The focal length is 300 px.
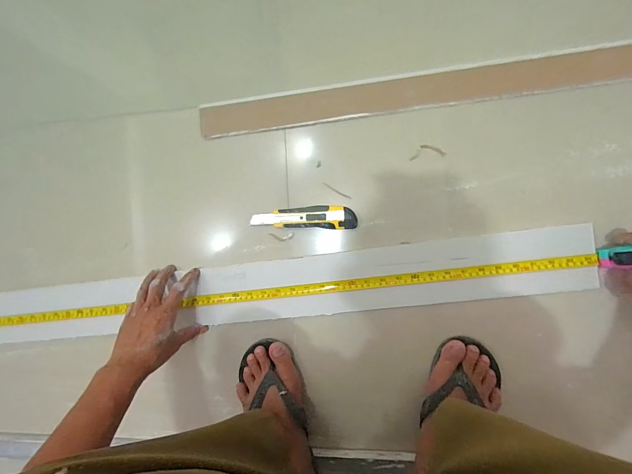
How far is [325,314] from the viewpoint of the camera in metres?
0.511

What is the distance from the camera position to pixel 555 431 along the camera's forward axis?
0.461 meters

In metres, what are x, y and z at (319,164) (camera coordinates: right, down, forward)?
(0.006, -0.122, 0.513)

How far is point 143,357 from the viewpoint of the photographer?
1.383 ft

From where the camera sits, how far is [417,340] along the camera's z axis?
50.2 cm

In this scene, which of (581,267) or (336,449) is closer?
(581,267)

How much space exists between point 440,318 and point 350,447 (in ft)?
0.866

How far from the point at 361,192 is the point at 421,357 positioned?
0.950ft

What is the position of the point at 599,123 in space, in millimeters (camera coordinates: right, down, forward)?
(420, -168, 452)

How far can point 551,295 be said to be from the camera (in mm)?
472

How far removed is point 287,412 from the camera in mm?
466

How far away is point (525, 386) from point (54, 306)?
60.60 inches

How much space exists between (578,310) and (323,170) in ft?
1.500

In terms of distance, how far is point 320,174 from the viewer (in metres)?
0.515

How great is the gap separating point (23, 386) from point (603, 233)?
52.85 inches

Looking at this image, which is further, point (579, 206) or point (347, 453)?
point (347, 453)

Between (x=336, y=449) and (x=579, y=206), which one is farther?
(x=336, y=449)

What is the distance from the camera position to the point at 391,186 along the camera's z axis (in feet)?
1.638

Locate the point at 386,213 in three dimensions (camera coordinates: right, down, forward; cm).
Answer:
(11.6, -3.9, 50.1)

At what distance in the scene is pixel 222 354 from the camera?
1.811 feet

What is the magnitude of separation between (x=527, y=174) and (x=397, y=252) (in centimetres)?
23.1
